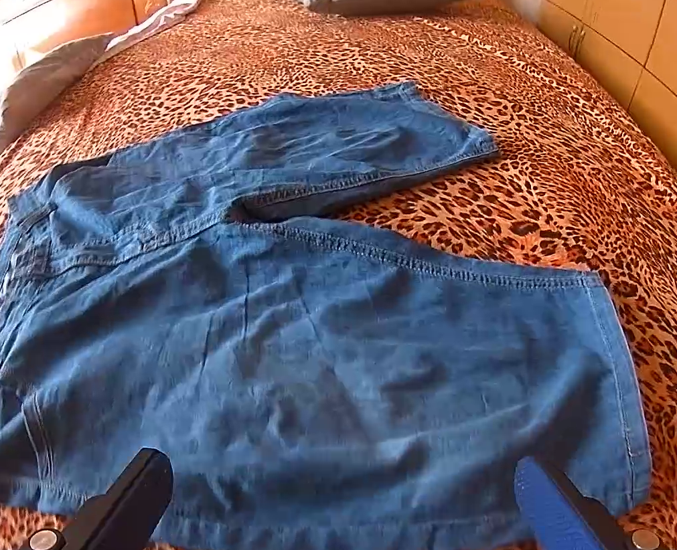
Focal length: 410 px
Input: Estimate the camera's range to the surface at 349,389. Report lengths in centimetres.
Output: 26.6 centimetres
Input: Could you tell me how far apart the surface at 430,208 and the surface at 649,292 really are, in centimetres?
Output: 24.4 centimetres
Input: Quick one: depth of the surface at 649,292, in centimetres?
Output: 32.7 centimetres
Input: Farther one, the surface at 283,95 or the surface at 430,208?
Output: The surface at 283,95
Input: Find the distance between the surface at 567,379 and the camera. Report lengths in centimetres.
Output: 25.8 centimetres
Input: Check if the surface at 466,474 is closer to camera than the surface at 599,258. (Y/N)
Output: Y
